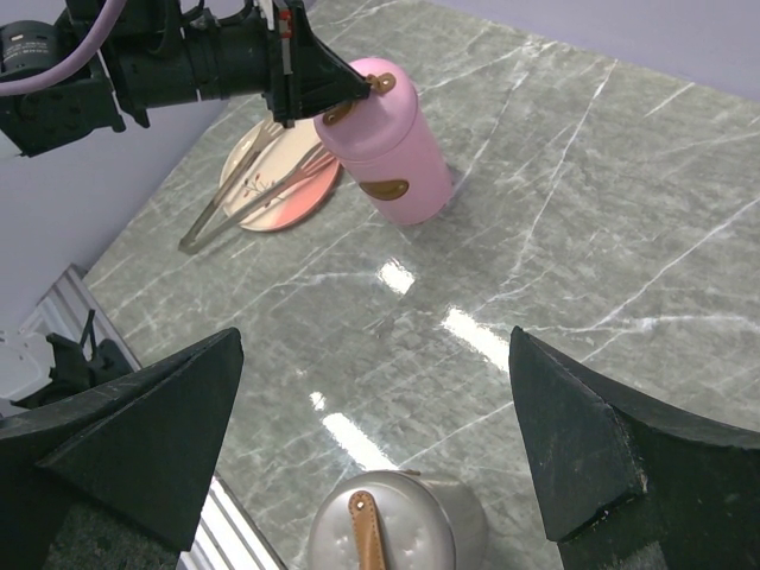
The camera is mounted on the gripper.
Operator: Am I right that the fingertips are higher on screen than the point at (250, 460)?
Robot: Yes.
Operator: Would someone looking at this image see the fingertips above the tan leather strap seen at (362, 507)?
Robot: Yes.
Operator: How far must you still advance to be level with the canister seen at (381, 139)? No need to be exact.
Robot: It's 32 cm.
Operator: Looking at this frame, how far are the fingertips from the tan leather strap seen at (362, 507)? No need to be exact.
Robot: About 23 cm.
